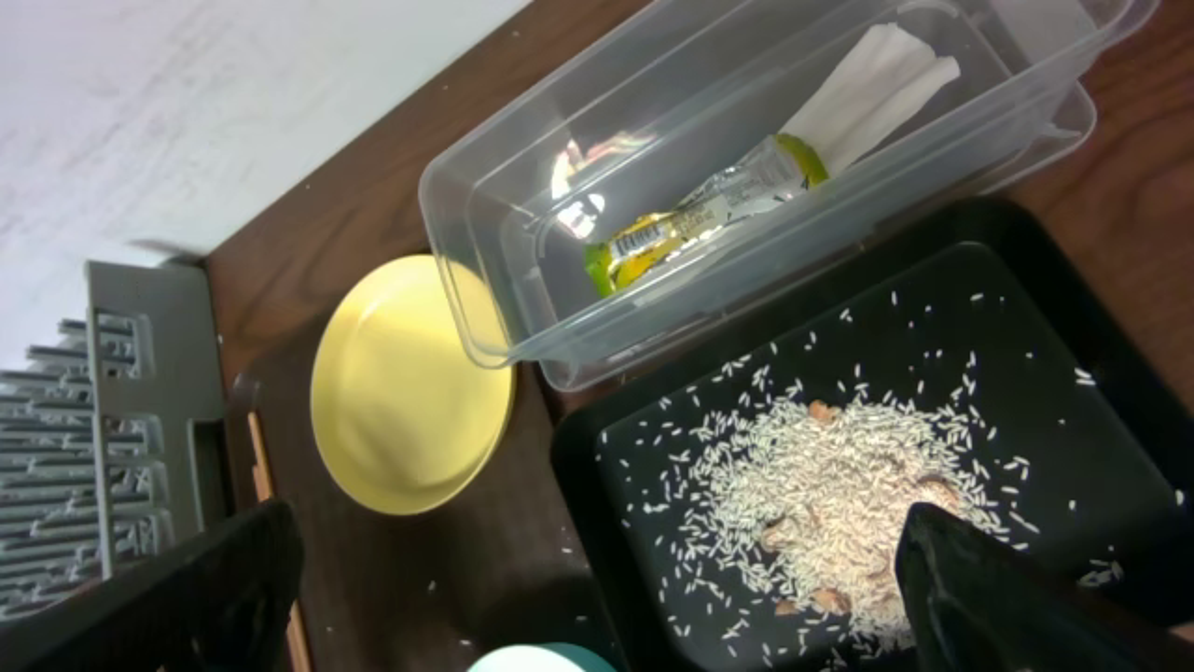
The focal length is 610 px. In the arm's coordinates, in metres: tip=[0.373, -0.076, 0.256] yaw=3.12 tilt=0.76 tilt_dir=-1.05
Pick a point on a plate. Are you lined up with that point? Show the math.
Plate: pixel (407, 404)
Where the gripper would land if lowered straight down: (806, 487)
Error right in the image ≈ -0.278 m
Error up in the image ≈ 0.053 m
Image right, in the arm's axes = (cos(yaw), sin(yaw)) = (cos(3.12), sin(3.12)) = (-1.000, 0.022)
Image up, in the arm's axes = (-sin(yaw), cos(yaw)) = (-0.022, -1.000)
Move = error right × image right + error up × image up = -0.278 × (-1.000, 0.022) + 0.053 × (-0.022, -1.000) = (0.277, -0.059) m
Goal = tip + move = (0.373, -0.076) + (0.277, -0.059) = (0.650, -0.135) m
Length of the move = √(0.277² + (-0.059)²) = 0.283 m
Lined up (within 0.02 m)? 0.283 ≥ 0.02, so no
